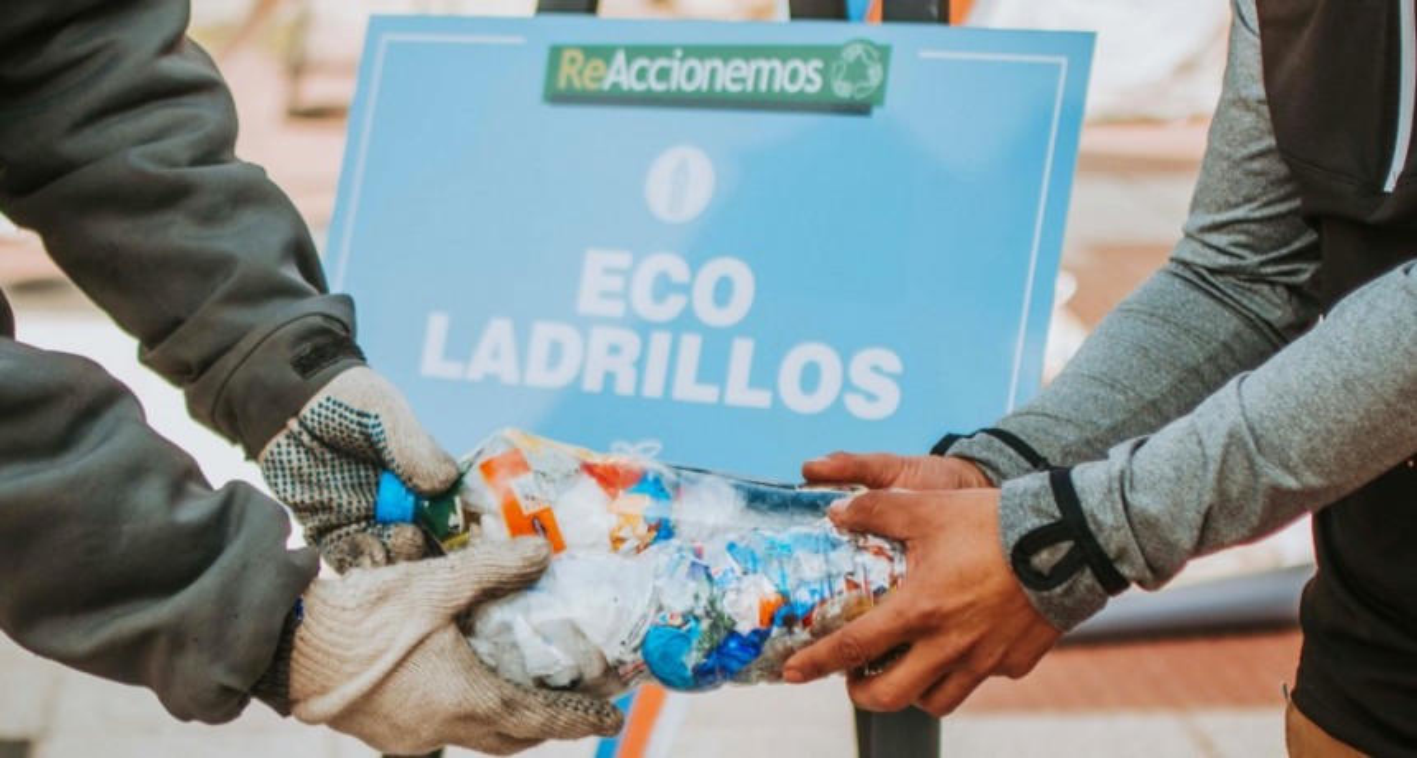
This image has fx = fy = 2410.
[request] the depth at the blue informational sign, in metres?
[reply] 1.77
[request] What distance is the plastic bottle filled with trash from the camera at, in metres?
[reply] 1.41
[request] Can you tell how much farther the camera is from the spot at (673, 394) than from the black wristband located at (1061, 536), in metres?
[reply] 0.40
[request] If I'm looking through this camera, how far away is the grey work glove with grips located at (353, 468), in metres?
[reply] 1.48
